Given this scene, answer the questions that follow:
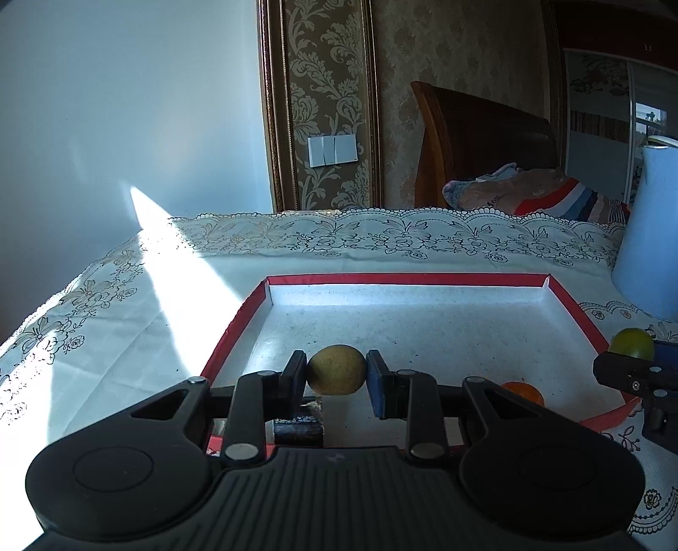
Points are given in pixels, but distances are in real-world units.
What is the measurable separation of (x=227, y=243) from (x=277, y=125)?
0.429m

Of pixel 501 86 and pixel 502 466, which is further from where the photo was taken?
pixel 501 86

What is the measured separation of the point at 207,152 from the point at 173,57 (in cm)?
29.1

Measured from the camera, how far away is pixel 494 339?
261 millimetres

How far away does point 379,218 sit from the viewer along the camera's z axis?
22.21 inches

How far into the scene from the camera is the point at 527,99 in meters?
1.641

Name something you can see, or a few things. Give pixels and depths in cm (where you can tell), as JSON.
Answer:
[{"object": "wooden headboard", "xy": [483, 140], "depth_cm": 124.3}, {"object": "brownish kiwi", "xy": [337, 370], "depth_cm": 13.8}, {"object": "red-edged tray", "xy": [407, 280], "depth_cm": 31.2}, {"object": "orange fruit", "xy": [523, 392]}]

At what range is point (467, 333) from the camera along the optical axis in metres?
0.272

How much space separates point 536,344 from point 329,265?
266 mm

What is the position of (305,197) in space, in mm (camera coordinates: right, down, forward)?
(-85, -248, 902)

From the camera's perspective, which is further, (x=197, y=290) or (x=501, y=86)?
(x=501, y=86)

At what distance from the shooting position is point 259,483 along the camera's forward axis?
5.0cm

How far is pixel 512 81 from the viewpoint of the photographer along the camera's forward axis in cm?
144.9

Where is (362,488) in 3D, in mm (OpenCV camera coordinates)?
(5, 38, 50)

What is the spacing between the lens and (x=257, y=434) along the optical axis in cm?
6.8

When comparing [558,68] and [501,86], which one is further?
[558,68]

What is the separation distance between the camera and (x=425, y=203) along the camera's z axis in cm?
120.4

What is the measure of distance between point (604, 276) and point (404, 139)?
94.2cm
